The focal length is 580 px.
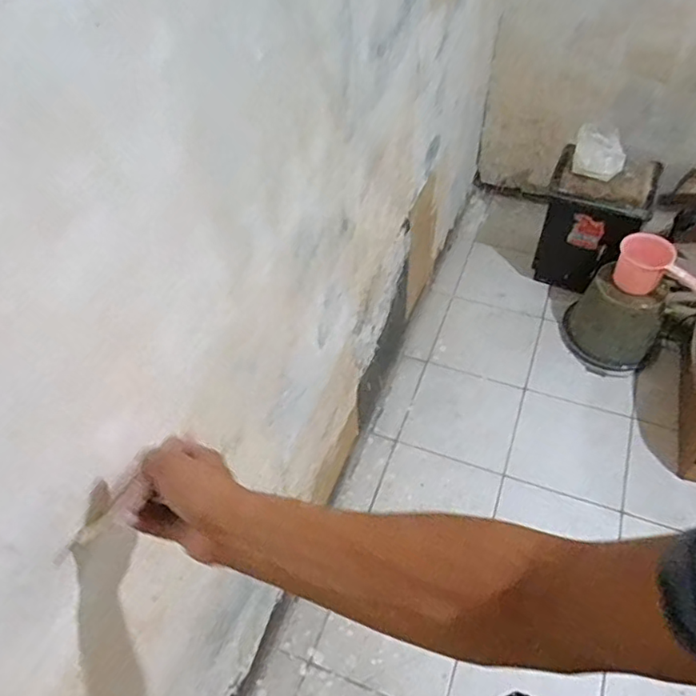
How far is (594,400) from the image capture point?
1688 millimetres

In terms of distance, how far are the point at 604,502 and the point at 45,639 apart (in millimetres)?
1324

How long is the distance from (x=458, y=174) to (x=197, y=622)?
1561mm

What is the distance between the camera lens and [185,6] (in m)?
0.495

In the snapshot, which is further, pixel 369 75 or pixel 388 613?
pixel 369 75

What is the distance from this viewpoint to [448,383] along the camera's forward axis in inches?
68.18

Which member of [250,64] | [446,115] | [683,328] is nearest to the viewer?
[250,64]

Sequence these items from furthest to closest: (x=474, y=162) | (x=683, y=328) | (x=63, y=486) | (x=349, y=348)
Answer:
(x=474, y=162)
(x=683, y=328)
(x=349, y=348)
(x=63, y=486)

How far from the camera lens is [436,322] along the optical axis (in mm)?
1844

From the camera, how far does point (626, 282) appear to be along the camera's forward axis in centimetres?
159.8

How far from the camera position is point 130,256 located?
0.508 meters

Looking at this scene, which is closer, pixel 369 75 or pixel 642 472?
pixel 369 75

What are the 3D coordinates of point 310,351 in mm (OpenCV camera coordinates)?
(-65, 6, 1030)

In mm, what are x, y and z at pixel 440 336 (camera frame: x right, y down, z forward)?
(288, -36, 1821)

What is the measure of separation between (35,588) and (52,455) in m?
0.124

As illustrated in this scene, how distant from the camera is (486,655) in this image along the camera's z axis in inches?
15.07

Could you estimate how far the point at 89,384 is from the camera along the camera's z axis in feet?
1.653

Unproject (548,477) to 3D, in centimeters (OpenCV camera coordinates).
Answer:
(52.5, 33.9, 153.3)

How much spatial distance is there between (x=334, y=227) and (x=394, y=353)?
33.30 inches

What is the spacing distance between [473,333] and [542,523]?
2.023 feet

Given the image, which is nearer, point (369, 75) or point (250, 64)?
point (250, 64)

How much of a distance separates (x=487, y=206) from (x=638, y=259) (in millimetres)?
737

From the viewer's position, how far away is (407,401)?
1687mm
